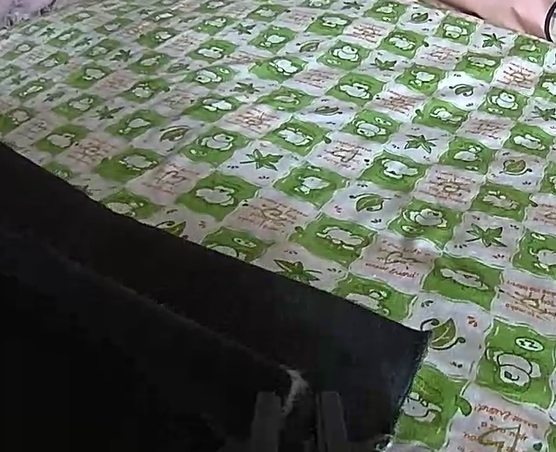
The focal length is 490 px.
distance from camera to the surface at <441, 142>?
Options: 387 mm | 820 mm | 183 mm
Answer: 387 mm
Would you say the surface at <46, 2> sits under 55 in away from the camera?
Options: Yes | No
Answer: Yes
